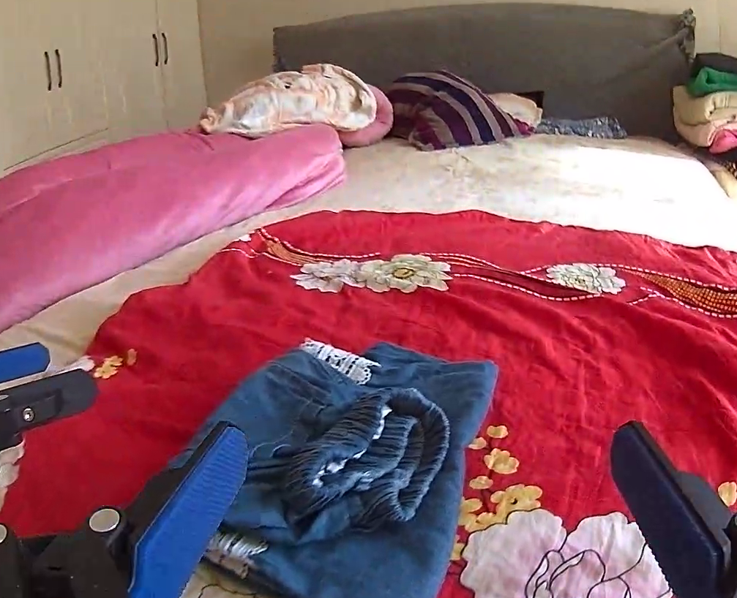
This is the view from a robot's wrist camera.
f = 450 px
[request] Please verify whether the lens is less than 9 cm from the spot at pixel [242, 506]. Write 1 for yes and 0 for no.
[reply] 0
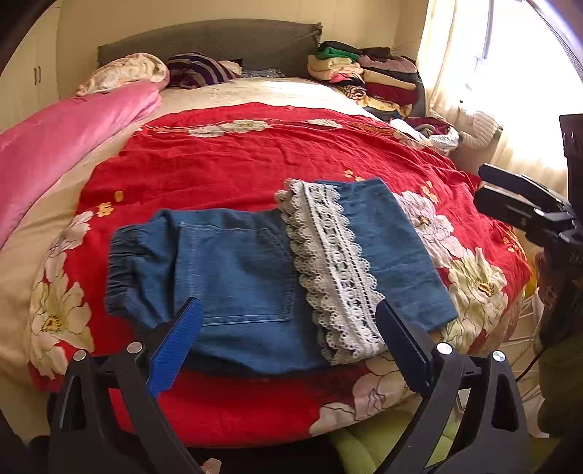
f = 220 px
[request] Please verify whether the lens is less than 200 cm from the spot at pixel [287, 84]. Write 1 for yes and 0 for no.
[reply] 1
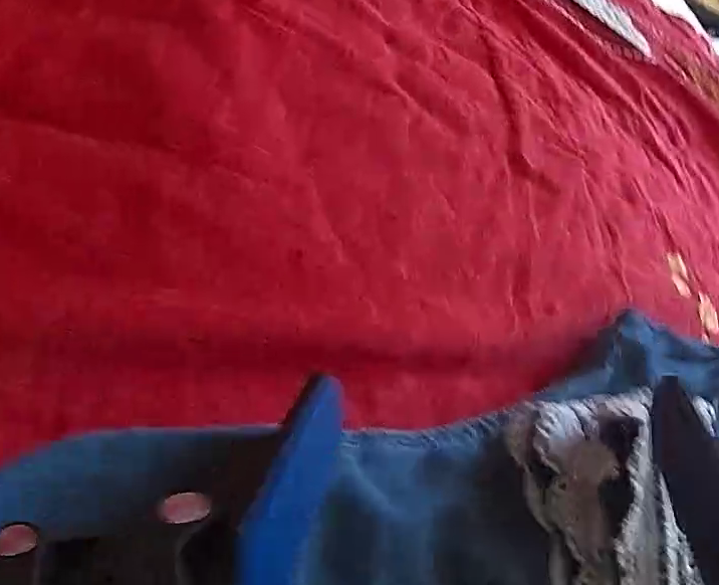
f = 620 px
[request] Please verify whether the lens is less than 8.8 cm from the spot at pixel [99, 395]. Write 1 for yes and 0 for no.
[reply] 0
